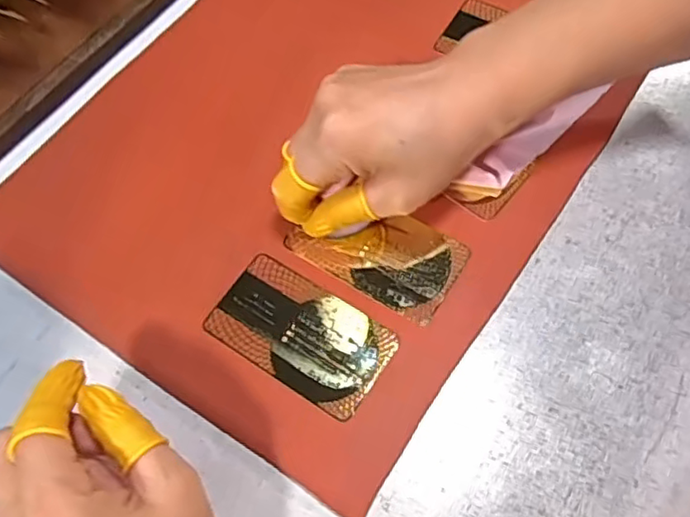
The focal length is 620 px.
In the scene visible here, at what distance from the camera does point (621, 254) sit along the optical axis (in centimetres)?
31.6

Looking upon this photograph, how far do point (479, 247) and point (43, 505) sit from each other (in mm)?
217

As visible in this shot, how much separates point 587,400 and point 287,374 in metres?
0.141

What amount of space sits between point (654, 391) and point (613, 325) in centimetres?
3.5

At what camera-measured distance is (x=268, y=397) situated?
0.954ft

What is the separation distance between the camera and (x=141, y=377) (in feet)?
1.007

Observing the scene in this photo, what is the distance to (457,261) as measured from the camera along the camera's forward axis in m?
0.310

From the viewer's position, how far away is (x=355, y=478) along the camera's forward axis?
27.6cm

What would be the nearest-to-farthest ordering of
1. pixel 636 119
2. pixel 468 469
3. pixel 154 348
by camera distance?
pixel 468 469 → pixel 154 348 → pixel 636 119

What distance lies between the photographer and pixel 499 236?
31.9 cm

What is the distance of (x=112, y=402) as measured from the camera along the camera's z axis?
0.810 feet

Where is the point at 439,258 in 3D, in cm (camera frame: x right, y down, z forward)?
(4.8, 0.0, 31.2)

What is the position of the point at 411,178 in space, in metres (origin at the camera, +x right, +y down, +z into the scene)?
(0.030, -0.036, 0.280)

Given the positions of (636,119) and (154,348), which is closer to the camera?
(154,348)

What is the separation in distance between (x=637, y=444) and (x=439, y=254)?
0.416 feet

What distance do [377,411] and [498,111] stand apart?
5.79 inches

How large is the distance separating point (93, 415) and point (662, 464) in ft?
0.790

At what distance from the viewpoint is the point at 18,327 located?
0.323m

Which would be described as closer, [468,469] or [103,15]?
[468,469]

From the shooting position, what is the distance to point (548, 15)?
0.275 meters

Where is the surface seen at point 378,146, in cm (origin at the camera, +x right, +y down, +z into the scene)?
(1.4, -4.9, 26.9)

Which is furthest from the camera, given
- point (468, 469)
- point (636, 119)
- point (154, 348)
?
point (636, 119)

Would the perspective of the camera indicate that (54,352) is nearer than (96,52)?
Yes
